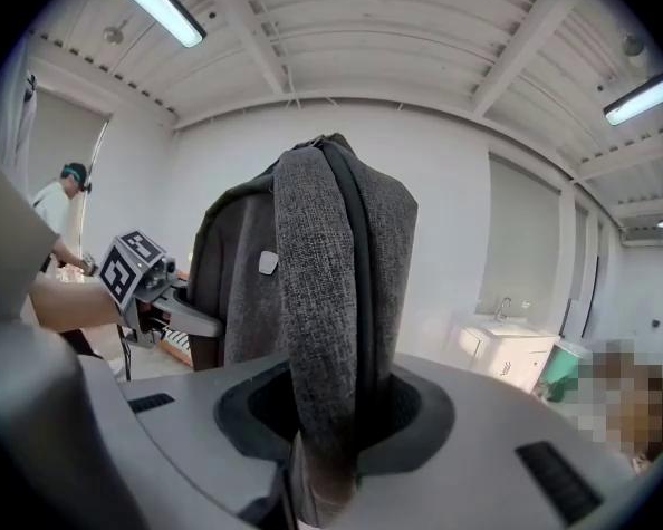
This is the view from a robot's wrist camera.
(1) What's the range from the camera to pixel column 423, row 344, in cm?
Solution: Pixel column 423, row 344 sits about 128.6 cm away.
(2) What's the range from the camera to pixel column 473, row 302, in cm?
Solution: Pixel column 473, row 302 sits about 118.0 cm away.
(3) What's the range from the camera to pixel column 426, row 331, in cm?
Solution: Pixel column 426, row 331 sits about 127.5 cm away.
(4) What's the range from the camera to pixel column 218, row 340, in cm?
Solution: Pixel column 218, row 340 sits about 19.3 cm away.
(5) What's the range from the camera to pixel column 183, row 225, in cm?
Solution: Pixel column 183, row 225 sits about 170.2 cm away.
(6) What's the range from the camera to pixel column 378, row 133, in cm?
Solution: Pixel column 378, row 133 sits about 123.9 cm away.
